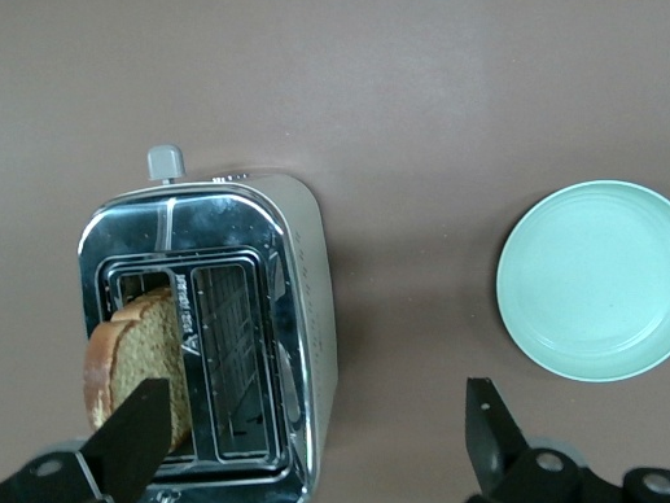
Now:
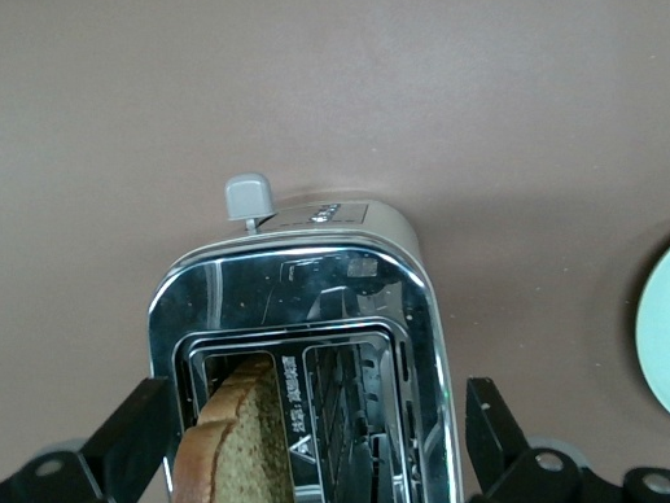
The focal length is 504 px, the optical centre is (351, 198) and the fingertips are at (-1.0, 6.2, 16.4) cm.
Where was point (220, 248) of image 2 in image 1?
[133, 195]
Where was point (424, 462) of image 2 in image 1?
[283, 358]
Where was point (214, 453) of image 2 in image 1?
[117, 337]
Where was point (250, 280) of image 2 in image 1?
[152, 218]
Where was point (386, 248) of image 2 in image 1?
[251, 196]
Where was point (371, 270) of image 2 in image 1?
[238, 210]
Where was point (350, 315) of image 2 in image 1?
[224, 244]
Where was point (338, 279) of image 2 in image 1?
[215, 217]
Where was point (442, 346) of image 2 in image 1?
[296, 271]
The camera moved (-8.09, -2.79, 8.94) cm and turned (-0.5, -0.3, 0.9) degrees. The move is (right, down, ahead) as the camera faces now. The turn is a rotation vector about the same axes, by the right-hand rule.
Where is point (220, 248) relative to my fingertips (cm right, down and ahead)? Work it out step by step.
Match in image 1: (133, 195)
Lens distortion: small
Without the rotation = (133, 195) rotated by (0.5, 0.3, -0.9) degrees = (136, 194)
Disparity in x = 136 − 220 = -84 px
Pixels from centre = 136 − 351 = -215 px
Depth = (focal length × move right − pixels from centre × move ahead) / disparity = (504 × (-8.09) − (-215) × 8.94) / (-84) = (-4077.36 − (-1922.1)) / (-84) = -2155.26 / (-84) = 25.7 cm
Right of the camera = (x − centre x) × depth / focal length = (220 − 351) × 25.7 / 504 = -6.7 cm
Down from the camera = (y − centre y) × depth / focal length = (248 − 198) × 25.7 / 504 = 2.5 cm
Offset = (right, down, depth) − fingertips = (-6.7, 2.5, 25.7) − (-1.0, 6.2, 16.4) = (-5.7, -3.7, 9.3) cm
Between the fingers? no
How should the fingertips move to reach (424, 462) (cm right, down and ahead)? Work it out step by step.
Match in image 1: (283, 358)
Lens distortion: small
Without the rotation = (283, 358) rotated by (0.5, 0.3, -0.9) degrees = (288, 354)
Disparity in x = 288 − 424 = -136 px
Pixels from centre = 288 − 351 = -63 px
Depth = (focal length × move right − pixels from centre × move ahead) / disparity = (504 × (-8.09) − (-63) × 8.94) / (-136) = (-4077.36 − (-563.22)) / (-136) = -3514.14 / (-136) = 25.8 cm
Right of the camera = (x − centre x) × depth / focal length = (424 − 351) × 25.8 / 504 = 3.7 cm
Down from the camera = (y − centre y) × depth / focal length = (462 − 198) × 25.8 / 504 = 13.5 cm
Offset = (right, down, depth) − fingertips = (3.7, 13.5, 25.8) − (-1.0, 6.2, 16.4) = (4.7, 7.3, 9.4) cm
Between the fingers? no
